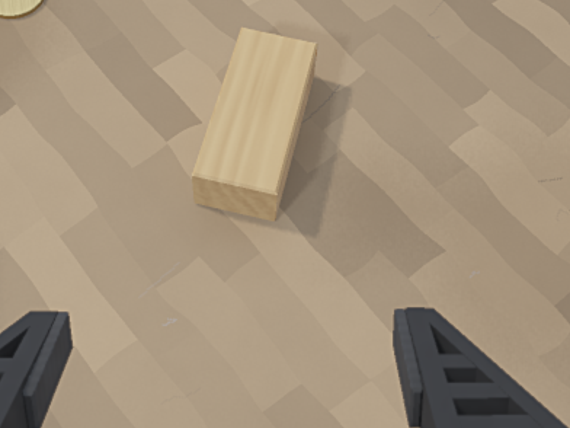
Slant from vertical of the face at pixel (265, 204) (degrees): 0
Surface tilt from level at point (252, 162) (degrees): 0
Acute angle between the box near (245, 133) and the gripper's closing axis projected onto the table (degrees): 77
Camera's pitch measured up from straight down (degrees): 27
